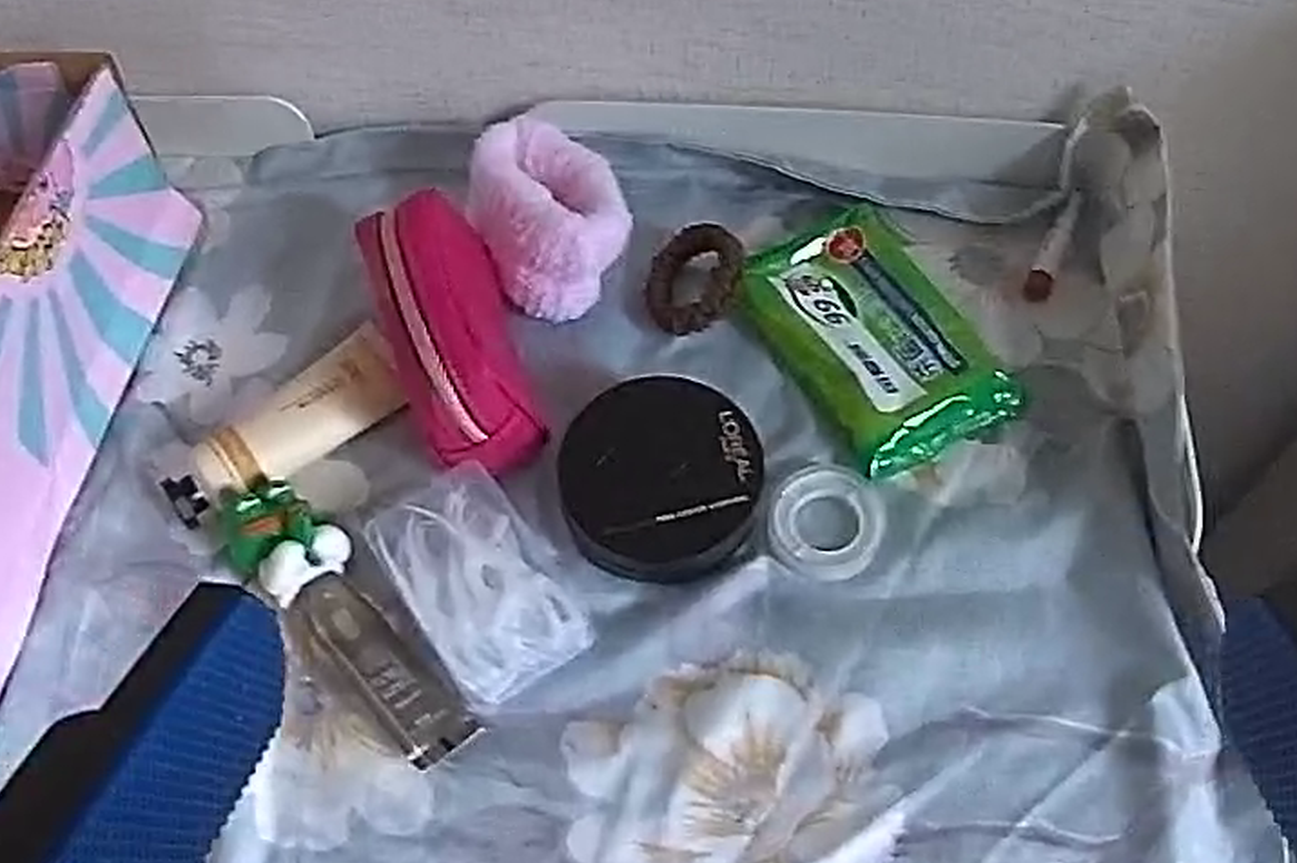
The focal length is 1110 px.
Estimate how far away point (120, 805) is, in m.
0.073
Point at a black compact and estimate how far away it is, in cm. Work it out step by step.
Pixel: (664, 479)
Edge pixels: (555, 481), (766, 481)
Size in the image = 766 − 555 = 211 px
Real size ≈ 7.2 cm
Depth = focal length × real size / size in the image = 1110 × 7.2 / 211 = 37.9 cm
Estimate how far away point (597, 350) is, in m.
0.421
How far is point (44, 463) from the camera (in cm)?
35.4
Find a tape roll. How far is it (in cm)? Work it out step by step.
Pixel: (829, 517)
Edge pixels: (768, 523), (882, 523)
Size in the image = 882 − 768 = 114 px
Real size ≈ 4.0 cm
Depth = focal length × real size / size in the image = 1110 × 4.0 / 114 = 38.9 cm
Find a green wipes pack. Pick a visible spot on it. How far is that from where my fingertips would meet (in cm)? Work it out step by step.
Where the fingertips would meet: pixel (760, 579), depth ≈ 12.9 cm
Green wipes pack: pixel (877, 336), depth ≈ 41.2 cm
Forward = object depth − fingertip depth = 41.2 − 12.9 = 28.3 cm
Right of the fingertips ≈ 4.6 cm
Down from the fingertips ≈ -1.3 cm
Total distance = √(forward² + right² + down²) = √(28.3² + 4.6² + (-1.3)²) = 28.7 cm
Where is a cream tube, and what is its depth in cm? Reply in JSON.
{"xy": [307, 410], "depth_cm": 39.0}
